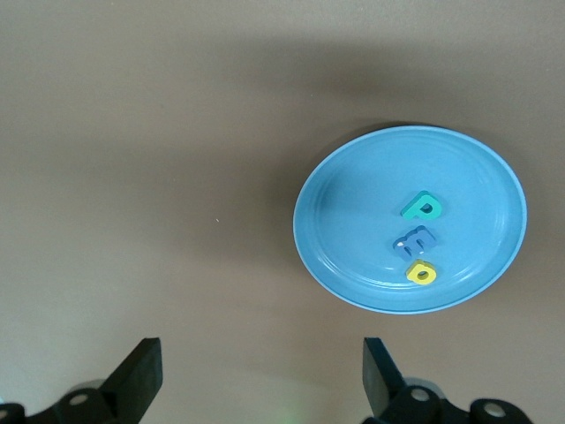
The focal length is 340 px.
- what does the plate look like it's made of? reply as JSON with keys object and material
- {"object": "plate", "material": "plastic"}
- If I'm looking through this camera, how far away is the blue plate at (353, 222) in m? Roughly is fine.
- 0.33 m.
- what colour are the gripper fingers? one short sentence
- The gripper fingers are black.
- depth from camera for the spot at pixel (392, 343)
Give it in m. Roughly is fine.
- 0.41 m.
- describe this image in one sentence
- A blue round plate holding three small coloured letter-like pieces sits on a plain beige surface, with two black gripper fingers at the bottom of the frame.
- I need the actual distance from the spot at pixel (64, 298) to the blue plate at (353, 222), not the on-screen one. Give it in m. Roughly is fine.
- 0.42 m.
